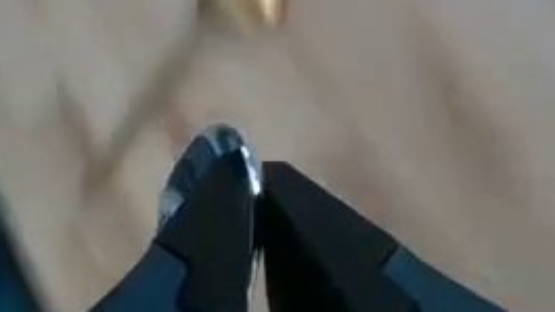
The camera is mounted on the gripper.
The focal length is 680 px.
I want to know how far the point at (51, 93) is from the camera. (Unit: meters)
0.371m
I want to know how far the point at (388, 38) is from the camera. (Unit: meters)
0.274m
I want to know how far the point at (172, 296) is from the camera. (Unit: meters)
0.064m
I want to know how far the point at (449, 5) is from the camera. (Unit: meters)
0.260m
